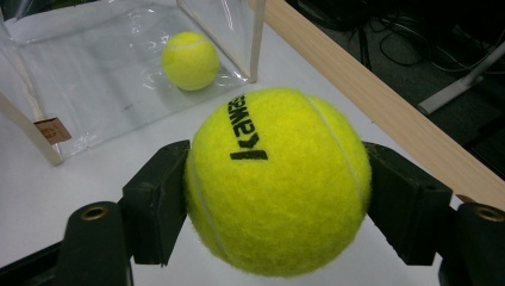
1. If an editor dragged the two together until they overlapped, respecting occlusion by depth, which of the yellow tennis ball at (276,179) or the held ball at (192,61) would get covered?
the held ball
2. Sliding the held ball at (192,61) toward the yellow tennis ball at (276,179)? Push it right or left, as the camera sees it?
right
3. To pan the camera from the held ball at (192,61) toward the yellow tennis ball at (276,179), which way should it turn, right or left?
right
4. Assuming they are the same real size, which would fill more of this camera's frame, the yellow tennis ball at (276,179) or the held ball at (192,61)?
the yellow tennis ball
